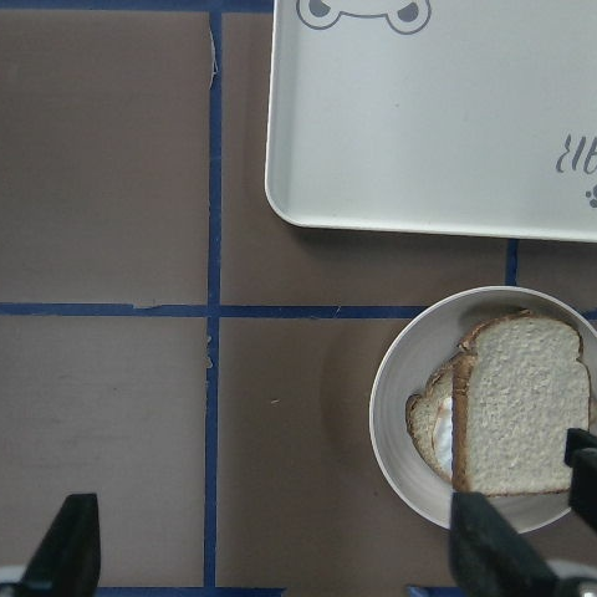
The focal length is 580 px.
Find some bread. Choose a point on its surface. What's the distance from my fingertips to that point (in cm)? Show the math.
Where the fingertips would meet: at (269, 507), depth ≈ 16.0 cm
Bread: at (521, 376), depth ≈ 43.6 cm
Forward = object depth - fingertip depth = 43.6 - 16.0 = 27.6 cm
Right of the fingertips ≈ 21.2 cm
Down from the fingertips ≈ 0.0 cm
Total distance = √(forward² + right² + down²) = √(27.6² + 21.2² + 0.0²) = 34.8 cm
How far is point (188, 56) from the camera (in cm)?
44.8
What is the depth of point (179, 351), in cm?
46.5
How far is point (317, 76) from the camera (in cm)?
44.8
